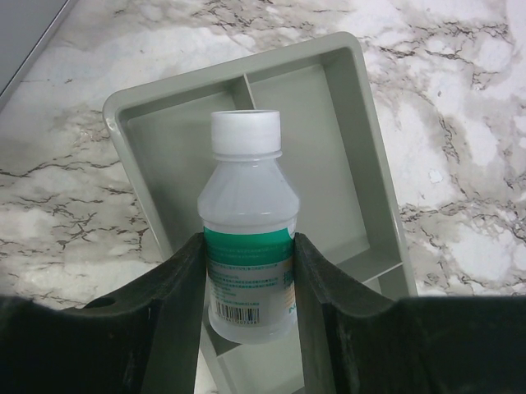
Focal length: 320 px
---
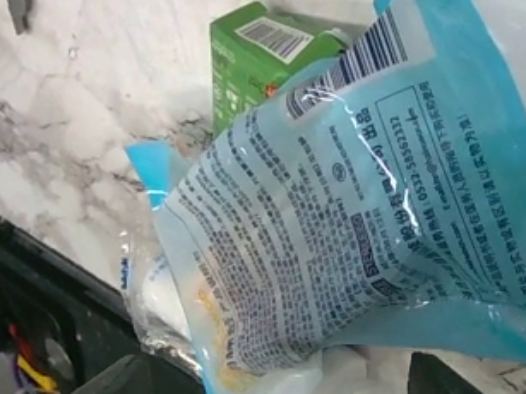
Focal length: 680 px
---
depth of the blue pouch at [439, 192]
Approx. 0.114 meters
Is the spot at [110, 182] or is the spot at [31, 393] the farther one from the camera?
The spot at [31, 393]
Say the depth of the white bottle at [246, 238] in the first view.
Approx. 0.125 meters
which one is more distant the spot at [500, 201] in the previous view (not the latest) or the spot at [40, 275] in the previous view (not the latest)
The spot at [500, 201] in the previous view (not the latest)
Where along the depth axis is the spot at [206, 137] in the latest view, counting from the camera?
Approx. 0.223 meters
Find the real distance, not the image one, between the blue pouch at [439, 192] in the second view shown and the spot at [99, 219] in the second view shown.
Approx. 0.220 meters
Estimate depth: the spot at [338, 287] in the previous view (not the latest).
Approx. 0.083 meters
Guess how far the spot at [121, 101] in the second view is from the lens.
Approx. 0.253 meters
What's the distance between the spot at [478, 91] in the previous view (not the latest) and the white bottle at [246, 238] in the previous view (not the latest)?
Approx. 0.248 meters
